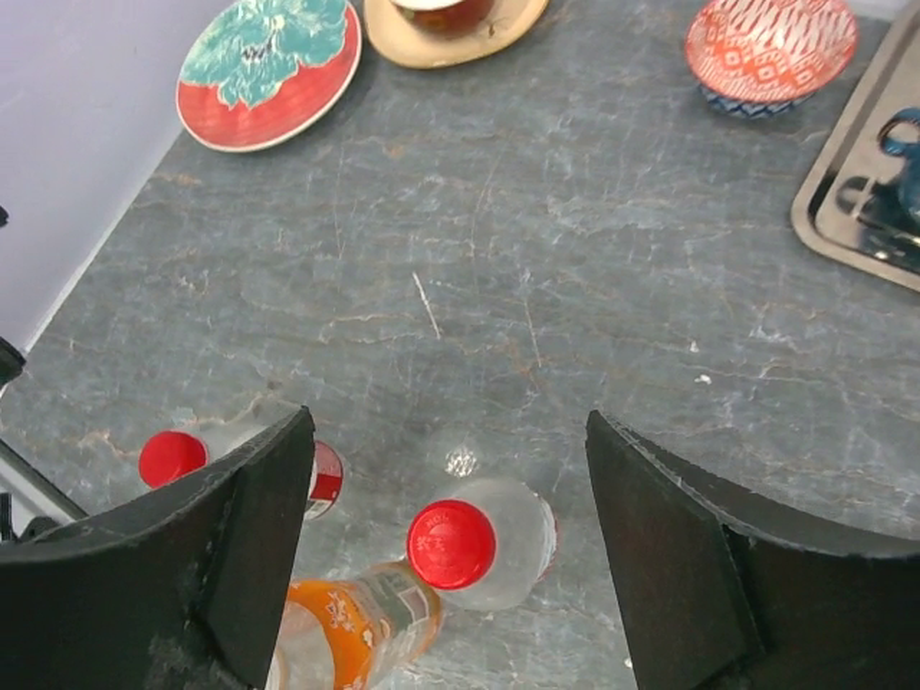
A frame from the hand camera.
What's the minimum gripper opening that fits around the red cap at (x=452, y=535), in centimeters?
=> ~3.2 centimeters.
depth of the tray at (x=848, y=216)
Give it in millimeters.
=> ~422 millimeters.
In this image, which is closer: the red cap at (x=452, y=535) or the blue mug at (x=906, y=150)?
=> The red cap.
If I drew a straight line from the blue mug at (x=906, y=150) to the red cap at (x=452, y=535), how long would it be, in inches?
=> ~17.0 inches.
